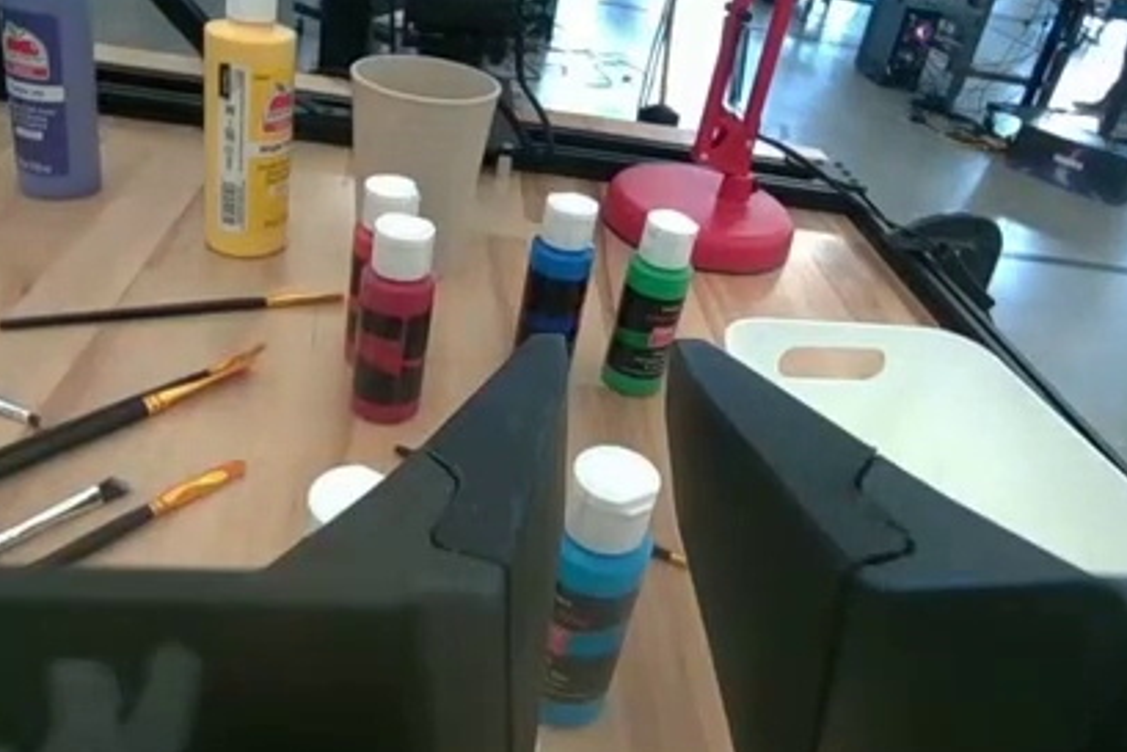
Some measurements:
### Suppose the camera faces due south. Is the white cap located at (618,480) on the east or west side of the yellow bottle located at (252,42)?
west

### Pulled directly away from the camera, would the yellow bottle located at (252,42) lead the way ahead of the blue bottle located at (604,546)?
yes

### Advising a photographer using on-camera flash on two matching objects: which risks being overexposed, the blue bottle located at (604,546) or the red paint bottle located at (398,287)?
the blue bottle

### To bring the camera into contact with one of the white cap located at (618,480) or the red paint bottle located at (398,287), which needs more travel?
the red paint bottle

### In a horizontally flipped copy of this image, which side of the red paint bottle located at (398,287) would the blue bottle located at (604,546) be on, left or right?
left

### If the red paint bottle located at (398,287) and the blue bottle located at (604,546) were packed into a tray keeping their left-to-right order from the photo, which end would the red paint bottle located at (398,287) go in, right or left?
left

